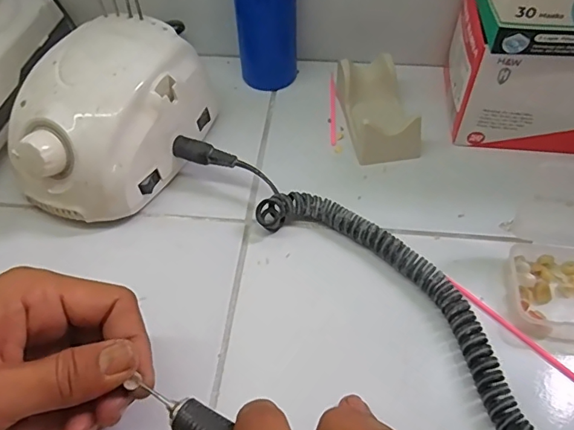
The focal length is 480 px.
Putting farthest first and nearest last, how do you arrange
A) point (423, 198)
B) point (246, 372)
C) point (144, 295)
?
point (423, 198)
point (144, 295)
point (246, 372)

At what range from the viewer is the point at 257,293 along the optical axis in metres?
0.304

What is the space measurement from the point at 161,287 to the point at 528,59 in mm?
276

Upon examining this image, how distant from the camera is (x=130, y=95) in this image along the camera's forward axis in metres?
0.314

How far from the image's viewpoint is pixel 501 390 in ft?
0.814

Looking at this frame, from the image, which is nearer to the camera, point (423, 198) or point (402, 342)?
point (402, 342)

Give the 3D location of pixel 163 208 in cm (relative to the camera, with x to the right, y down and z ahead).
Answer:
(-8.9, -0.5, 35.0)

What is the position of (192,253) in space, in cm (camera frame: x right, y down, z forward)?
(-6.3, 2.6, 32.4)

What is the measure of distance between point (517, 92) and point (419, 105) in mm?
88

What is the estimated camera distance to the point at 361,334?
0.931ft

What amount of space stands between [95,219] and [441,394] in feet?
0.803

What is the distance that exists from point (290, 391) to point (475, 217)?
0.174 meters

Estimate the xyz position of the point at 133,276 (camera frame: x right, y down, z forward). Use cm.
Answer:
(-10.0, 4.0, 31.5)

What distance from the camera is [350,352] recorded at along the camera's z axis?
0.277m

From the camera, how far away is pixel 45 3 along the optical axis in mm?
402

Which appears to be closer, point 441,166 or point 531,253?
point 531,253

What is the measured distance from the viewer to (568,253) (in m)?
0.301

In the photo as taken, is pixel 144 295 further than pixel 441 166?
No

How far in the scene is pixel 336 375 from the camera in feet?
0.876

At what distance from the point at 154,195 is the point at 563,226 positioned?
0.282m

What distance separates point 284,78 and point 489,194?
0.650 ft

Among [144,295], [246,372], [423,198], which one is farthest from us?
[423,198]

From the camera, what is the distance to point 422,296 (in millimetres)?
296
